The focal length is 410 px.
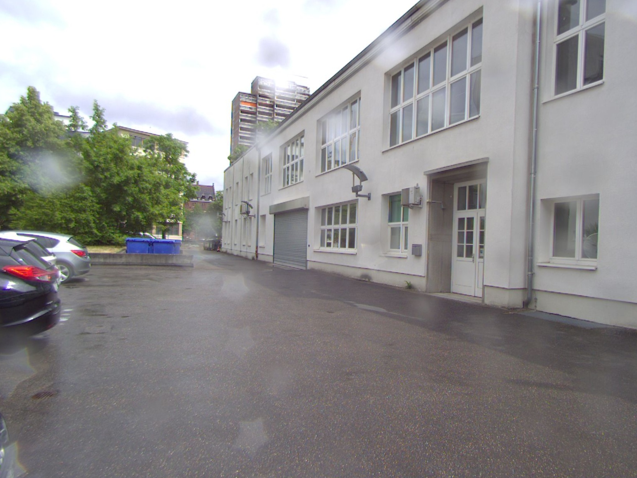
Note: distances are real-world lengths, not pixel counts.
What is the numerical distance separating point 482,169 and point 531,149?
57.3 inches

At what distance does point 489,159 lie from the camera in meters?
10.0

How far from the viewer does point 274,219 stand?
90.1 ft

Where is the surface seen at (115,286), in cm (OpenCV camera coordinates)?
(-570, 127, 1149)

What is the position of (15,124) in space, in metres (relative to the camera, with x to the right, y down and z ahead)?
(-27.73, -10.06, 37.72)

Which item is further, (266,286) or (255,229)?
(255,229)

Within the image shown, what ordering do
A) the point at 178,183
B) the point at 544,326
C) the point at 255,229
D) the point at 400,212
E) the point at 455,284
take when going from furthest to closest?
the point at 178,183 > the point at 255,229 > the point at 400,212 > the point at 455,284 > the point at 544,326

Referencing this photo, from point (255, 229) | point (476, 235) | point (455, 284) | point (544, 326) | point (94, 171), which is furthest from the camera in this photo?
point (255, 229)

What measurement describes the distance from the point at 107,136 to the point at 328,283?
773 inches

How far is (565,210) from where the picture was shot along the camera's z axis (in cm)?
1323

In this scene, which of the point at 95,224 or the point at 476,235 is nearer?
the point at 476,235

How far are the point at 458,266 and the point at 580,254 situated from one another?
12.1 feet

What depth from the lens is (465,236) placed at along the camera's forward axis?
472 inches

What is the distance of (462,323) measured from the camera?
1183cm

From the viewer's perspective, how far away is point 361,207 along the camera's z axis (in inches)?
633

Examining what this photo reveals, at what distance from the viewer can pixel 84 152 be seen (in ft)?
80.0

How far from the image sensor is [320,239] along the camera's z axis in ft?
68.8

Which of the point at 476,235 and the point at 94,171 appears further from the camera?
the point at 94,171

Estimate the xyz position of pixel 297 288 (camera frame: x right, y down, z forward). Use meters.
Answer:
(-0.63, 1.43, 12.31)

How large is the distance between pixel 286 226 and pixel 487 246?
1641cm

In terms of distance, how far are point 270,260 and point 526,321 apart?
19140mm

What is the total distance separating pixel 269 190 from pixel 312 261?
9.43 meters

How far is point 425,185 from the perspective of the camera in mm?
12419
